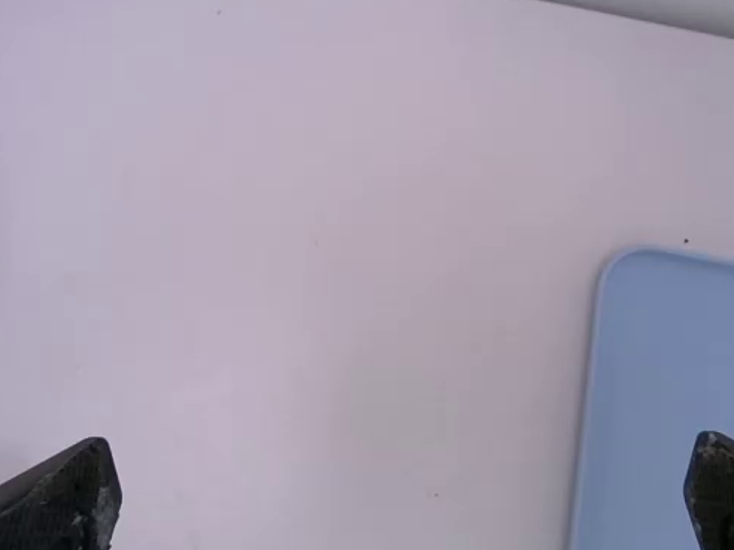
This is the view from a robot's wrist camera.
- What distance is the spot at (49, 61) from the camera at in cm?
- 39.2 centimeters
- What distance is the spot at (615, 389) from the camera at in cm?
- 36.1 centimeters
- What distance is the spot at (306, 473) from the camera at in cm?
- 35.2 centimeters
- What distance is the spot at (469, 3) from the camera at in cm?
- 40.8 centimeters
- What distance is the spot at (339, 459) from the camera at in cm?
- 35.4 centimeters
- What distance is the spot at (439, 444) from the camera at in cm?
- 35.6 centimeters
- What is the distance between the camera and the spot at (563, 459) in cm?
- 35.6 centimeters
